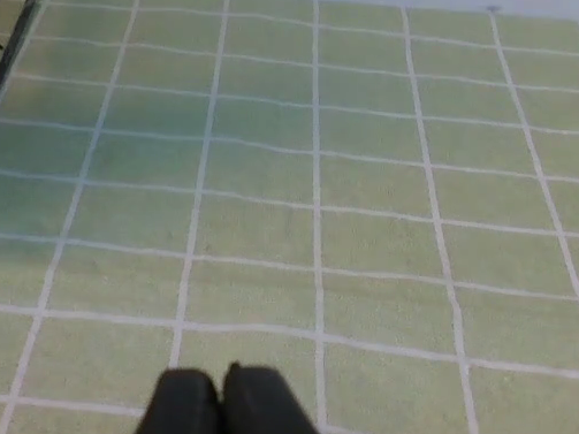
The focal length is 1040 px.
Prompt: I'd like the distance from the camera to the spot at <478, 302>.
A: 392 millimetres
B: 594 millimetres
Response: A: 392 millimetres

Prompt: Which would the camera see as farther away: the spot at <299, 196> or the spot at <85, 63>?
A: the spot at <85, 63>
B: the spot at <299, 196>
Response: A: the spot at <85, 63>

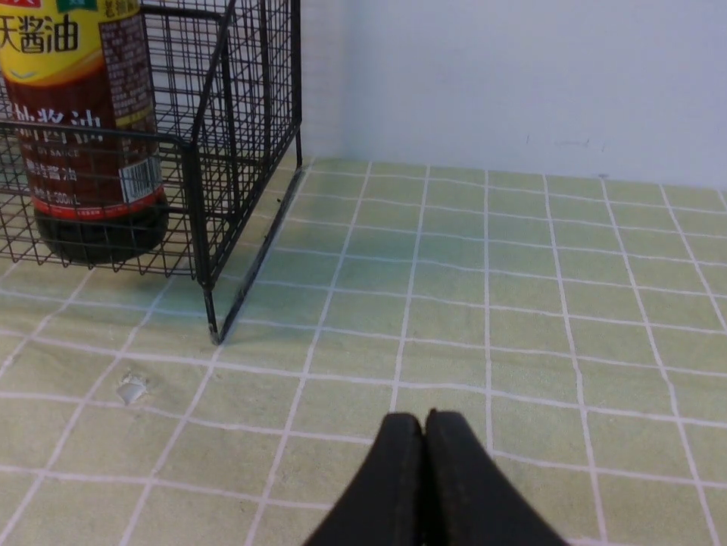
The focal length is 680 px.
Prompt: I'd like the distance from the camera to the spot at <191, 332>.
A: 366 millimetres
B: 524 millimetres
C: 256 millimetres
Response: A: 366 millimetres

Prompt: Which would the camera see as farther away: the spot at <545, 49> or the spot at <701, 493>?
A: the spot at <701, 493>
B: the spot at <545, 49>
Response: B: the spot at <545, 49>

